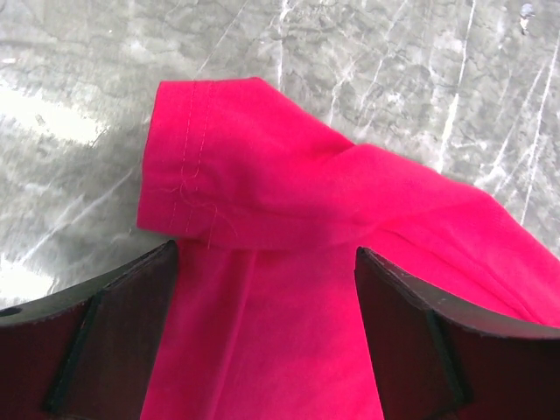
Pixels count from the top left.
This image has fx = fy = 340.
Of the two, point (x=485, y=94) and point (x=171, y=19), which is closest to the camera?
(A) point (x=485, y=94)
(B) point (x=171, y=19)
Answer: (B) point (x=171, y=19)
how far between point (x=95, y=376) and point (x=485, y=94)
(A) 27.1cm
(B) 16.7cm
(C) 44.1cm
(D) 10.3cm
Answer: (A) 27.1cm
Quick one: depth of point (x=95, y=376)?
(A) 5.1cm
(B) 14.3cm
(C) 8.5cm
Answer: (C) 8.5cm
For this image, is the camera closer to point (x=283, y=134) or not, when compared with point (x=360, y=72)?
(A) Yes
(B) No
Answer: (A) Yes
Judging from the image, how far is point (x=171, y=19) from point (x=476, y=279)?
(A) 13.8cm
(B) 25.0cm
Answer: (B) 25.0cm
